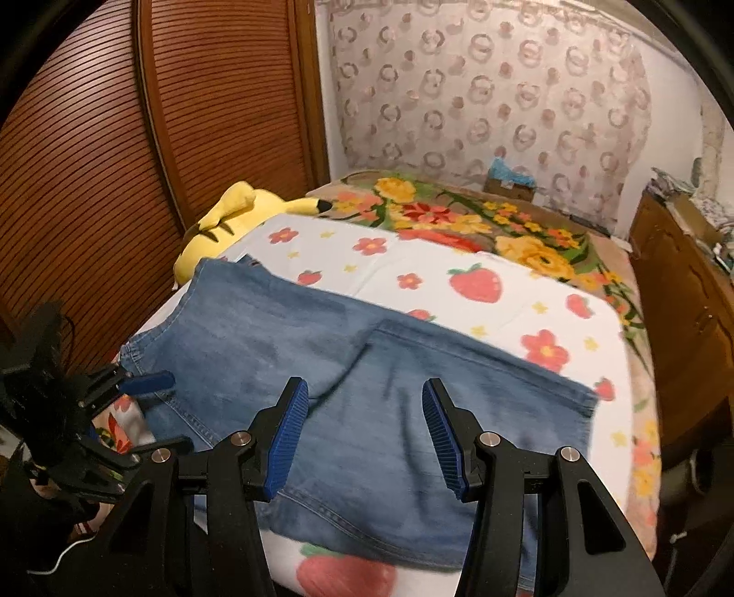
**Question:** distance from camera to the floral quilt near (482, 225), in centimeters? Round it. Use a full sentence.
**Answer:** The camera sees the floral quilt near (482, 225) at a depth of 97 centimeters.

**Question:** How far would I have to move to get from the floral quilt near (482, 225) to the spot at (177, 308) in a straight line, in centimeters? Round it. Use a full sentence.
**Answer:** In the real scene, the floral quilt near (482, 225) and the spot at (177, 308) are separated by 99 centimeters, point to point.

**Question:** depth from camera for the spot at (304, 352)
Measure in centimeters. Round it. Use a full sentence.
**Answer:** In camera coordinates, the spot at (304, 352) has a depth of 27 centimeters.

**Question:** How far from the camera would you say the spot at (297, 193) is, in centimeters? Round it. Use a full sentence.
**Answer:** Looking through the camera, the spot at (297, 193) is about 125 centimeters away.

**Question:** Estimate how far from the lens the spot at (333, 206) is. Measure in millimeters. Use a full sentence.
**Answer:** From the lens, the spot at (333, 206) is about 1042 millimeters away.

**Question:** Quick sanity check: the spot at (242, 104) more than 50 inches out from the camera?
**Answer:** no

